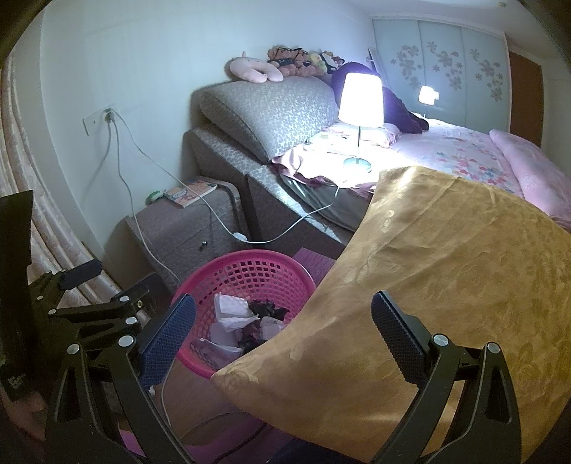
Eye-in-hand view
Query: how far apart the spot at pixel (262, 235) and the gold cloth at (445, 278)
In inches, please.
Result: 34.6 inches
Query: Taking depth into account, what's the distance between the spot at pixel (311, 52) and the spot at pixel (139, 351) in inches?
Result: 77.3 inches
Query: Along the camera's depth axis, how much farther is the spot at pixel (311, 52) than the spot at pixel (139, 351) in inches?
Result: 48.9 inches
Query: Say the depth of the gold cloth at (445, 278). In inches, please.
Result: 7.1 inches
